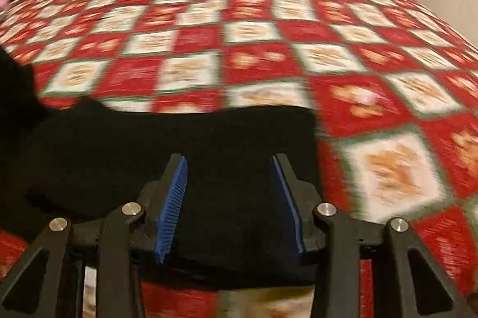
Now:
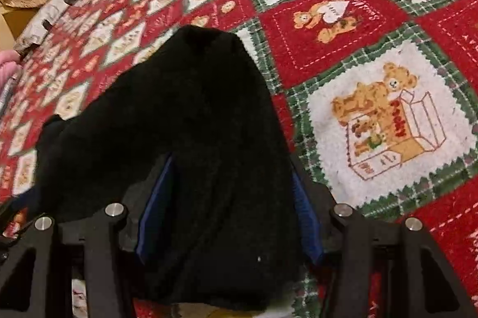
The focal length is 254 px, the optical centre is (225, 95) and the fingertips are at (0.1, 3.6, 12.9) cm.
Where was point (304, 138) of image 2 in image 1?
[343, 173]
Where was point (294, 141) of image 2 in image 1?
[335, 174]
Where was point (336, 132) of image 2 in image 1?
[366, 174]
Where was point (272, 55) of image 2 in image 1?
[320, 112]
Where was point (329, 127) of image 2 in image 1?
[361, 171]
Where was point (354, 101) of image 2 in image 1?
[378, 159]
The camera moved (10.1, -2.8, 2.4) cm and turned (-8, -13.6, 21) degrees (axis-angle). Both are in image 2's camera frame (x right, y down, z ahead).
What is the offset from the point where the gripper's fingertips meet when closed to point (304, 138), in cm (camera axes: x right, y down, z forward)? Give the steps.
Same point in image 1: (343, 173)
Lens distortion: too large to triangulate
Estimated depth: about 12.3 cm
Right of the camera: about 4.0 cm
Down from the camera: about 2.1 cm
From the fingertips = (right, down, depth) - fingertips = (4.0, 2.1, 12.3) - (0.1, 3.6, 12.9) = (3.9, -1.5, -0.6) cm
Between the fingers? maybe
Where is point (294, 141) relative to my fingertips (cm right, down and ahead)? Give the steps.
Same point in image 1: (335, 174)
Lens distortion: too large to triangulate
Estimated depth: about 12.5 cm
Right of the camera = (x - centre x) * depth / focal length = (294 - 225) * 12.5 / 254 = 3.4 cm
Down from the camera = (y - centre y) * depth / focal length = (141 - 95) * 12.5 / 254 = 2.3 cm
From the fingertips = (right, down, depth) - fingertips = (3.4, 2.3, 12.5) - (0.1, 3.6, 12.9) = (3.3, -1.3, -0.4) cm
Between the fingers? maybe
